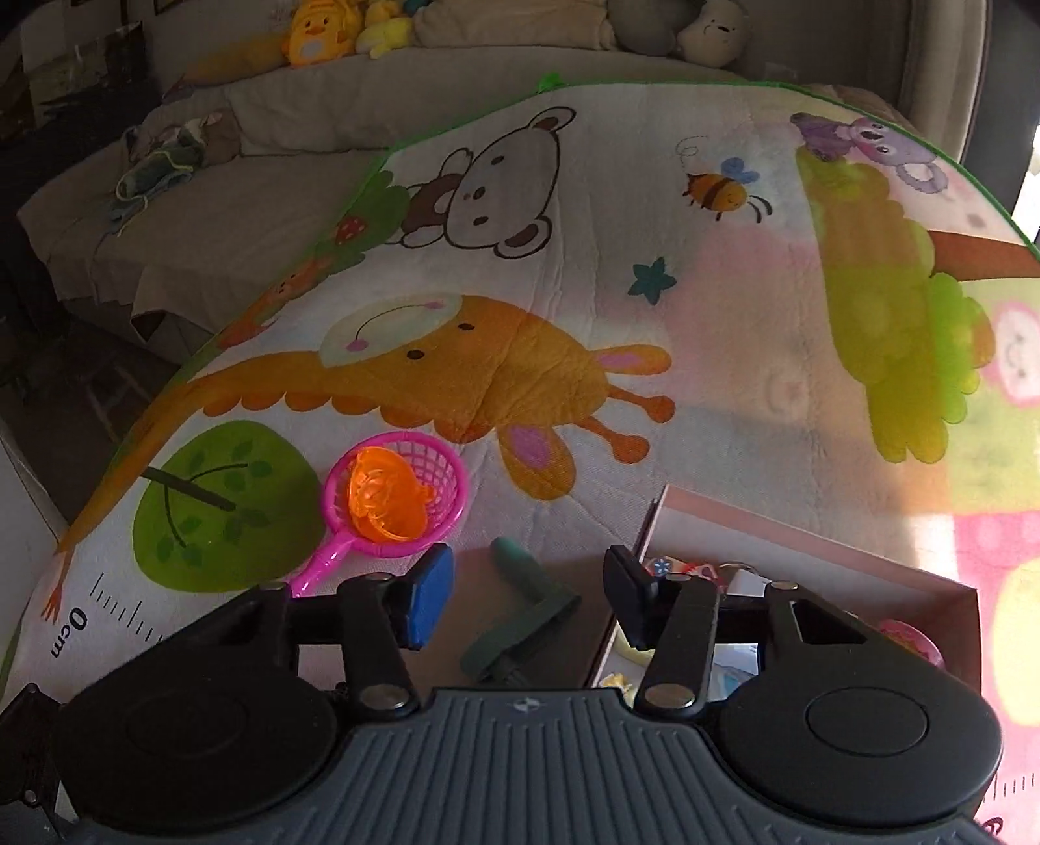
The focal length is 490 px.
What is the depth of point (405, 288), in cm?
48.1
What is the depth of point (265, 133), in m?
1.115
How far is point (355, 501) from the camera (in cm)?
24.7
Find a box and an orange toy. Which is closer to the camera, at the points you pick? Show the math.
Box: at (806, 549), depth ≈ 20.0 cm
Orange toy: at (383, 501), depth ≈ 25.8 cm
Compare the depths: 20.0 < 25.8
Closer to the camera: box
